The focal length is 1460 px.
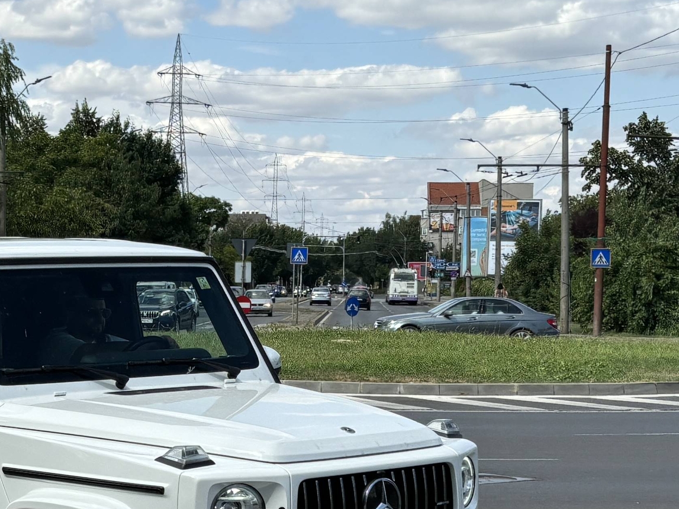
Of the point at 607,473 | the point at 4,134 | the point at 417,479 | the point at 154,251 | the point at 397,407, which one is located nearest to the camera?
the point at 417,479

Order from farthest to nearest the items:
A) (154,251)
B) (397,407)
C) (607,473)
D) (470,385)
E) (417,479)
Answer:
(470,385) → (397,407) → (607,473) → (154,251) → (417,479)

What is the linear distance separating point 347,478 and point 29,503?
119 centimetres

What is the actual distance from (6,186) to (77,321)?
53.1 metres

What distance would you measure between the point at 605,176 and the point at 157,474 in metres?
45.6

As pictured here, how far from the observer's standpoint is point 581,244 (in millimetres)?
60029

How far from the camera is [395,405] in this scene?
66.6 feet

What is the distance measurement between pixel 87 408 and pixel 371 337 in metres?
26.4

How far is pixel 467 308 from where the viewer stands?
41830 millimetres

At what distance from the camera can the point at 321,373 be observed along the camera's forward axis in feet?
76.7

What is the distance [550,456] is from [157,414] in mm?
10070

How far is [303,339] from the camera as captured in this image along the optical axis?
102 feet

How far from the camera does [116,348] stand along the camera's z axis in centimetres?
632

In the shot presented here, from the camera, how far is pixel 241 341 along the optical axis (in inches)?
268

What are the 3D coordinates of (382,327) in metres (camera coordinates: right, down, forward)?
(1.14, 1.96, 39.31)

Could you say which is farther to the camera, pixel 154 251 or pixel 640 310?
pixel 640 310

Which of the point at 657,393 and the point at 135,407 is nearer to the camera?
the point at 135,407

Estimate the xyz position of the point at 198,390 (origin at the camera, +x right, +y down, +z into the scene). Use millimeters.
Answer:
(-601, 577, 6211)

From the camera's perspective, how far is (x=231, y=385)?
20.9ft

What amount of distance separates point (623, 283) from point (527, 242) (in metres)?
11.0

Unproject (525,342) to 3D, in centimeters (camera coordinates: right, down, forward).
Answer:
(416, 196, 3265)

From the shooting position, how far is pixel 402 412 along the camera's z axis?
61.9 ft

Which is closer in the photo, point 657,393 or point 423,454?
point 423,454
